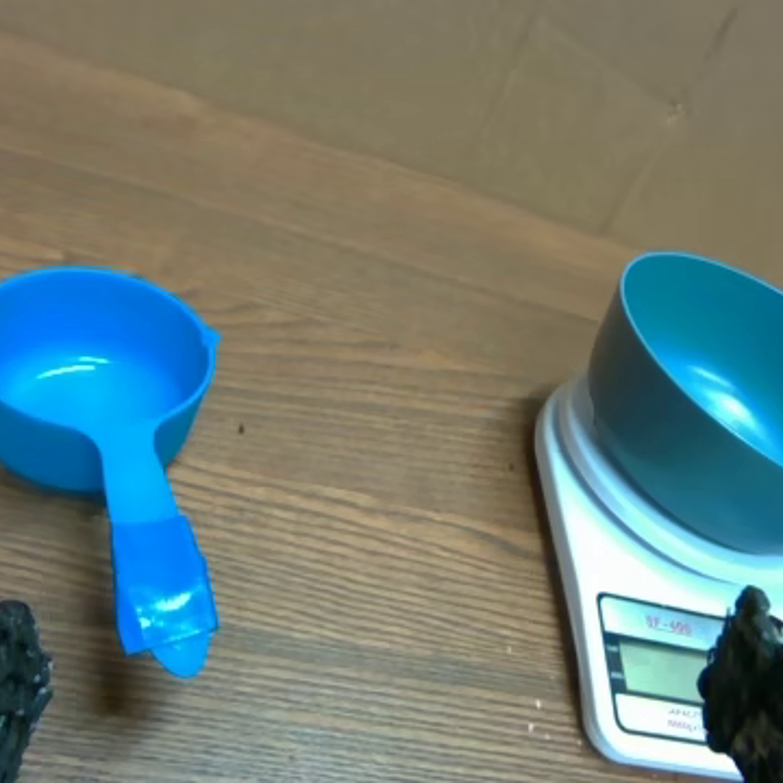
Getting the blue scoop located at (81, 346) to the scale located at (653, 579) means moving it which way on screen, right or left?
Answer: right
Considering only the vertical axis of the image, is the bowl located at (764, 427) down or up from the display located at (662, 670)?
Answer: up
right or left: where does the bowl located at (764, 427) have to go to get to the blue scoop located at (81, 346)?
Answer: left
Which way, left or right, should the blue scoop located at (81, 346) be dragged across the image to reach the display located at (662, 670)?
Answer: right
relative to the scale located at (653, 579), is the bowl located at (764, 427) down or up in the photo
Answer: up
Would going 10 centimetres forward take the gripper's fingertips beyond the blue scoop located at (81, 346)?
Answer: no
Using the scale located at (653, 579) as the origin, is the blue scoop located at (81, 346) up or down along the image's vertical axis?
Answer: up
